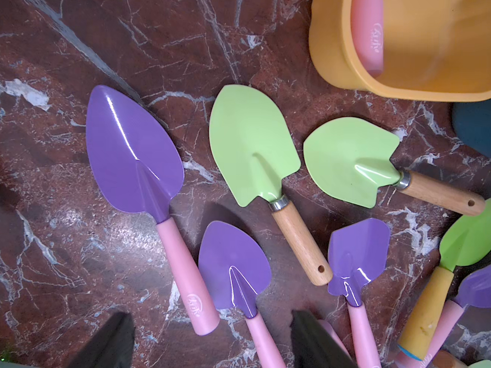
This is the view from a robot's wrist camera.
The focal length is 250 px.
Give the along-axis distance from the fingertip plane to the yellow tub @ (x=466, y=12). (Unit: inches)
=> The yellow tub @ (x=466, y=12): 7.7 in.
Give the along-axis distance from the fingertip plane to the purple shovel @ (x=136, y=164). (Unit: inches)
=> The purple shovel @ (x=136, y=164): 5.2 in.
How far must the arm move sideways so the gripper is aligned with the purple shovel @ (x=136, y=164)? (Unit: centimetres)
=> Just about 6.3 cm left.
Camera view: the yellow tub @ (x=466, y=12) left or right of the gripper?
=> Easy: right.
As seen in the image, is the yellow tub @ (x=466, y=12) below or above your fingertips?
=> In the image, the yellow tub @ (x=466, y=12) is above the fingertips.
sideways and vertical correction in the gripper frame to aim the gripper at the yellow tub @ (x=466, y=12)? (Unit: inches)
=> It's 8.8 in right and 4.5 in up in the gripper's frame.
